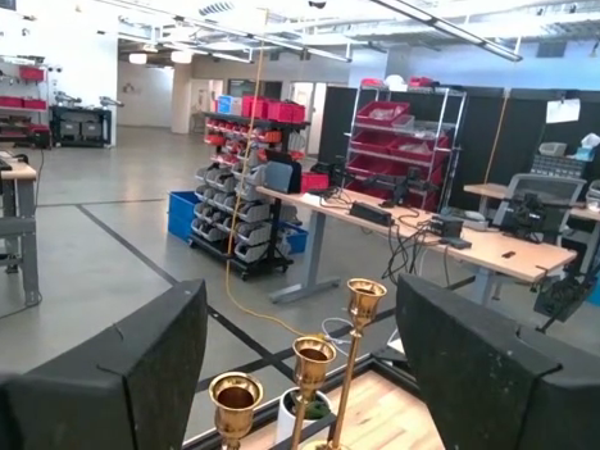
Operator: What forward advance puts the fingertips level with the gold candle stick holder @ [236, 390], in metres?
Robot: 0.111
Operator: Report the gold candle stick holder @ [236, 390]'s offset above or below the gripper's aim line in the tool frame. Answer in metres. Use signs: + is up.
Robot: -0.131
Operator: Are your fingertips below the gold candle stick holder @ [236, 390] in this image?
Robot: no
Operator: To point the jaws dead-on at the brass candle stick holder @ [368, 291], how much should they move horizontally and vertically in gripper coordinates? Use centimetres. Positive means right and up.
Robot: [7.5, -12.0]
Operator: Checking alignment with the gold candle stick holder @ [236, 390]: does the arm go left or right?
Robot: left
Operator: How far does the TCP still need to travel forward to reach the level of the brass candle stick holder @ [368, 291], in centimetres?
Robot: 21.6
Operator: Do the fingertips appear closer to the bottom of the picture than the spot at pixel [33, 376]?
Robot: no
